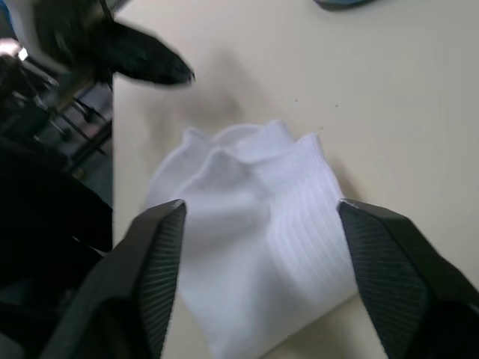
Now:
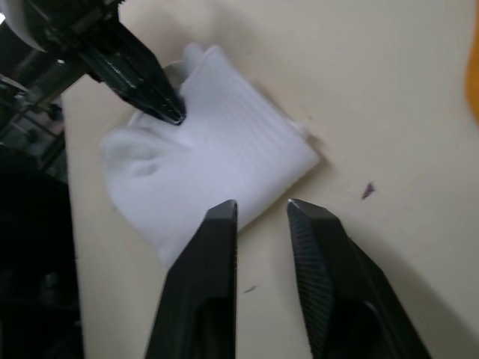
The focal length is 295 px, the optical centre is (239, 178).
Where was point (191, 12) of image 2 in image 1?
[264, 68]
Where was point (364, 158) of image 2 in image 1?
hidden
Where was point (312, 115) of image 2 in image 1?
hidden
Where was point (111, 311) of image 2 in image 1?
out of view
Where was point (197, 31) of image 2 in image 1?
[270, 91]
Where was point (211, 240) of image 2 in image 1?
on the gripper
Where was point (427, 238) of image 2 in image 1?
out of view
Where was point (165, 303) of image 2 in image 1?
on the gripper
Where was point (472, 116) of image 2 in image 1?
out of view
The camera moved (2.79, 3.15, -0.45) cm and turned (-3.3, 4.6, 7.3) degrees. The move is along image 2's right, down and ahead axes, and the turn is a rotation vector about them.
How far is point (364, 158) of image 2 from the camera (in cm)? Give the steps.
Same point in image 1: hidden, so can't triangulate
Depth ≈ 11.9 cm
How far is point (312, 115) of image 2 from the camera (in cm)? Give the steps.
Same point in image 1: hidden, so can't triangulate
Depth ≈ 13.8 cm
